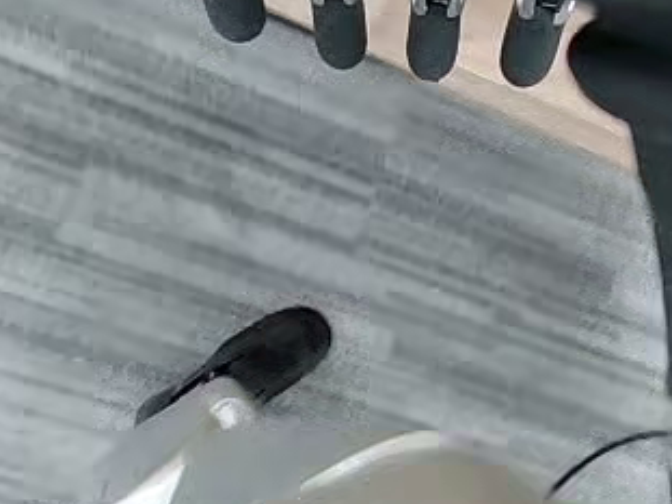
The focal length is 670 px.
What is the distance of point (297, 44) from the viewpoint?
677 millimetres

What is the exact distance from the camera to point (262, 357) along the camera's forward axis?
61.2 cm

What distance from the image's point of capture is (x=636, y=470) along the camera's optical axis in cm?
69.4

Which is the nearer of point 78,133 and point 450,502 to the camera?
point 450,502

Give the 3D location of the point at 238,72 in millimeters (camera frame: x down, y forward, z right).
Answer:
(-176, 664, -94)

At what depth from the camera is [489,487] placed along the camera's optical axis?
0.174 m

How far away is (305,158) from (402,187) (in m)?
0.103

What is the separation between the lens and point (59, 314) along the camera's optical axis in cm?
62.9

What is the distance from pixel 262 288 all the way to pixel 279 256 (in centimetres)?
3.5

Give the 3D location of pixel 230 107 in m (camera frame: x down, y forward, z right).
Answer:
(-0.141, 0.662, -0.102)

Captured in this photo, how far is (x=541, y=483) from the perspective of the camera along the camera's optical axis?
2.231ft

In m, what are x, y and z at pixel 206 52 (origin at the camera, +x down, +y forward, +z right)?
(-0.193, 0.660, -0.125)

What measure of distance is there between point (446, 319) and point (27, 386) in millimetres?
390

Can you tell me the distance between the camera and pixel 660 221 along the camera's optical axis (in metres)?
0.100

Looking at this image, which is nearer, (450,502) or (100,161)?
(450,502)

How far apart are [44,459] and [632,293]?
59.7cm

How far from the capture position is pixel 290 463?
0.705 feet

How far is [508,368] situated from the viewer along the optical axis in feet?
2.255

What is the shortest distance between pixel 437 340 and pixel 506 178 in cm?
18.7

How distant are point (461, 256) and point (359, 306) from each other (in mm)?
118
